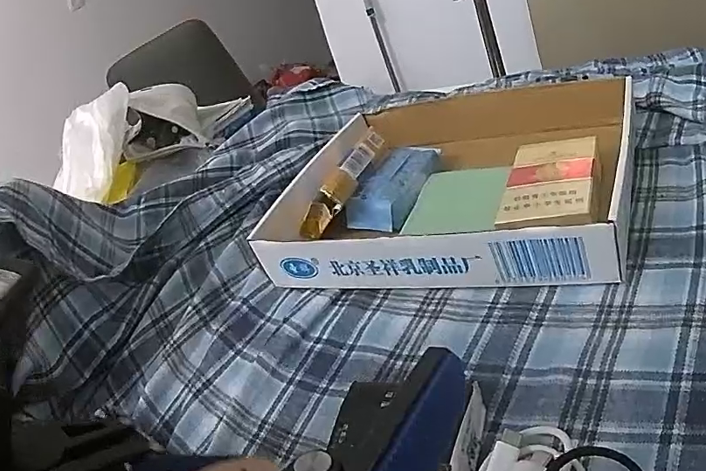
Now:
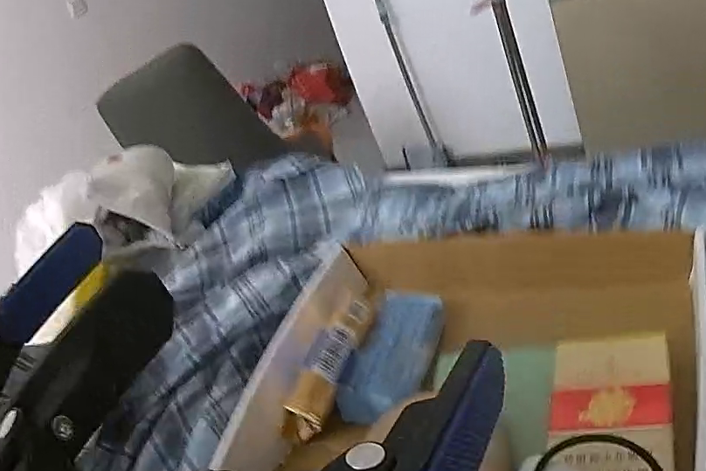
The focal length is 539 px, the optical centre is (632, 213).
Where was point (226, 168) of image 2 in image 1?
[245, 101]
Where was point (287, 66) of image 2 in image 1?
[271, 68]
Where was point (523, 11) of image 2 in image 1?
[500, 0]
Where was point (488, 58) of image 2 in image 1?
[466, 47]
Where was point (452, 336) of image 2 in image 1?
[442, 165]
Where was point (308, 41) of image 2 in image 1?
[293, 42]
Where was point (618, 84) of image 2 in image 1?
[585, 60]
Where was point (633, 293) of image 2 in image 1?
[583, 130]
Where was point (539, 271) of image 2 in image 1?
[513, 118]
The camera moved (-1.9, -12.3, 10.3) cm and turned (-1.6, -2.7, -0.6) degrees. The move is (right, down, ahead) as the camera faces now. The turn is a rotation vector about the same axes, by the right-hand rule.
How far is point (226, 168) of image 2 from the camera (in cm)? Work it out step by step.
In image 1: (245, 101)
Lens distortion: too large to triangulate
Depth: about 49.5 cm
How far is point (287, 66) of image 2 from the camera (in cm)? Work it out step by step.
In image 1: (271, 68)
Lens distortion: too large to triangulate
Depth: about 270.8 cm
